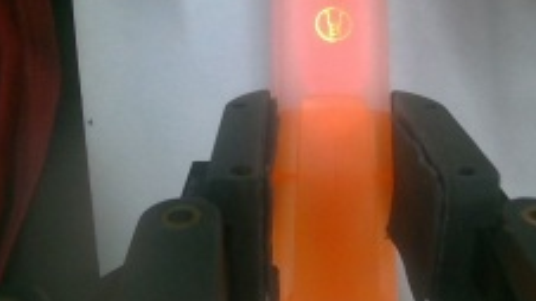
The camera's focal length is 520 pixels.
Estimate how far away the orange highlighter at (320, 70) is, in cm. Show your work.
Real size ≈ 1.9 cm
Edges: (273, 72), (387, 68)
Size in pixels = sqrt((387 - 273)^2 + (72 - 68)^2) = 114 px
Distance from the camera = focal length * real size / size in pixels = 520 * 1.9 / 114 = 8.7 cm
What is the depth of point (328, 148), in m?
0.081
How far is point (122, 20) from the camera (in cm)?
17.3
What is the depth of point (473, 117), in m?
0.146
